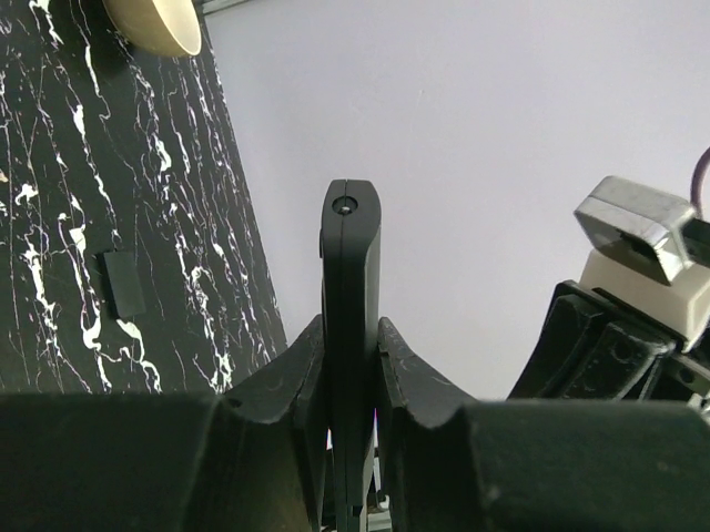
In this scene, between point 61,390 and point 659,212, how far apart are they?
35.5 centimetres

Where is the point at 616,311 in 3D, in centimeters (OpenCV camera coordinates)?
(12.4, 2.0, 20.4)

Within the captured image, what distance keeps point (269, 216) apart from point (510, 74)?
0.496 m

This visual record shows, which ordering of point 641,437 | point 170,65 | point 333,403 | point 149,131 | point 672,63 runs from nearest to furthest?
point 641,437
point 333,403
point 149,131
point 170,65
point 672,63

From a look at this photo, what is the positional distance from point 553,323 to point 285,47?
2.452 ft

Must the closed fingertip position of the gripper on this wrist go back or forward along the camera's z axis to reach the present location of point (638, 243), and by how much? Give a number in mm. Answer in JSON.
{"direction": "forward", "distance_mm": 29}

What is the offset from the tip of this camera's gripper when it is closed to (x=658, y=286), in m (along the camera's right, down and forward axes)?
(0.141, -0.012, 0.047)

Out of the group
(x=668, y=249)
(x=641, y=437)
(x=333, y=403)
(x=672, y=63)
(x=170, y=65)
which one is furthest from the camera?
(x=672, y=63)

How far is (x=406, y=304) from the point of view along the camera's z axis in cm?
81.0

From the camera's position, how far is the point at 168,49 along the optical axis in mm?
454

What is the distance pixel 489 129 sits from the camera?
75.9cm

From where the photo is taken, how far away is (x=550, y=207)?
2.500ft

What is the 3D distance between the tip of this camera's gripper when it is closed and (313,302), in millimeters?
684

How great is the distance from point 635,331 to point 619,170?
2.209 ft

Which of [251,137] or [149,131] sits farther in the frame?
[251,137]

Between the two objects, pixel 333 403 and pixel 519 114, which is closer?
pixel 333 403

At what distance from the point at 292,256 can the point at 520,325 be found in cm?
44.3

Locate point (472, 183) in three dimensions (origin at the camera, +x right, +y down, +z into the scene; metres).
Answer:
(0.206, -0.155, 0.773)

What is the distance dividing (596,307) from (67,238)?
354 mm

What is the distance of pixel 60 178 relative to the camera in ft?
1.073

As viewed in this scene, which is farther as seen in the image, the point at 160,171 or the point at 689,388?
the point at 160,171

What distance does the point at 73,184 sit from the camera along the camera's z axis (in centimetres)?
33.9

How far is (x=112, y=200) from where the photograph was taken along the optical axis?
0.381 meters

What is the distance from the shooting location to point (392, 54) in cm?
76.4

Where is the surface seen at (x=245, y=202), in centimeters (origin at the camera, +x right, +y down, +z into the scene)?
(-18.4, -11.3, 71.7)

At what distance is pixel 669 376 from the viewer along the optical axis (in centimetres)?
19.0

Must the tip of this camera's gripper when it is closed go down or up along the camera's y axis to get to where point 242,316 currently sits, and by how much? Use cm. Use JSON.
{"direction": "down", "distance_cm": 4.5}
